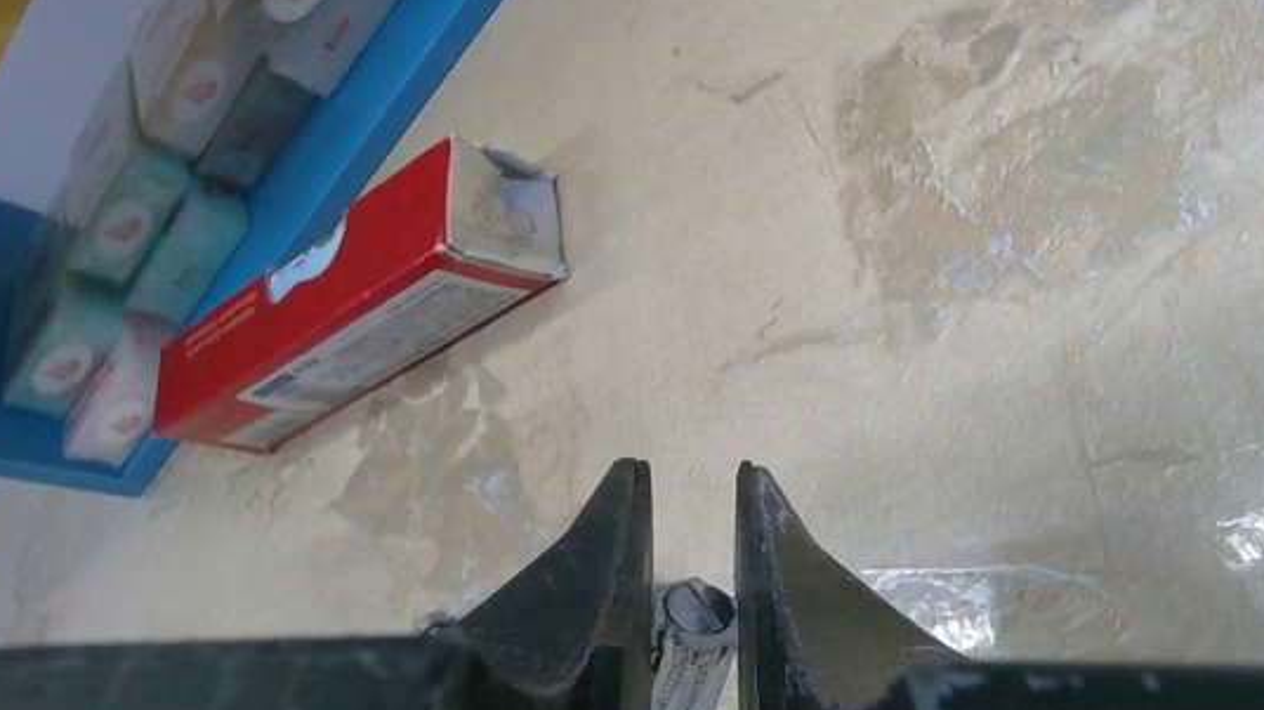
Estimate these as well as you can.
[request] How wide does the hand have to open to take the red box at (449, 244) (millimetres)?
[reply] Approximately 51 mm.
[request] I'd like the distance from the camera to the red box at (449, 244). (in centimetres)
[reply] Roughly 26 cm.
